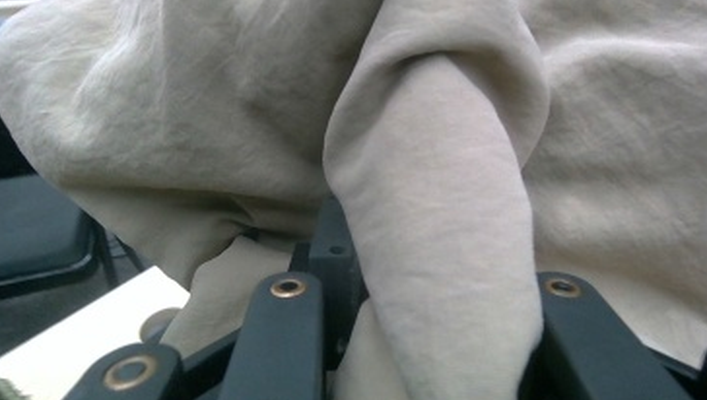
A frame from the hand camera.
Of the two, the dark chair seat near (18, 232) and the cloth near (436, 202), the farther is the dark chair seat.
